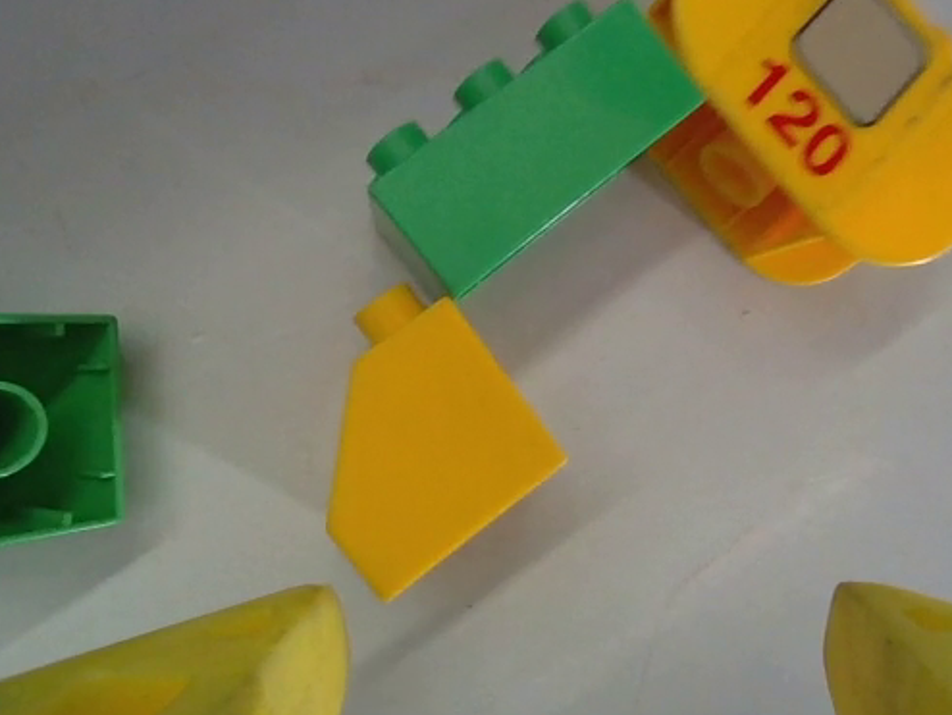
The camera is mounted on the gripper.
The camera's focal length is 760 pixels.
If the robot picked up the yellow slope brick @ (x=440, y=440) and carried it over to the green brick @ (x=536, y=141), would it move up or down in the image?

Up

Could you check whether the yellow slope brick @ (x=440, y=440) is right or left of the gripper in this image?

Left

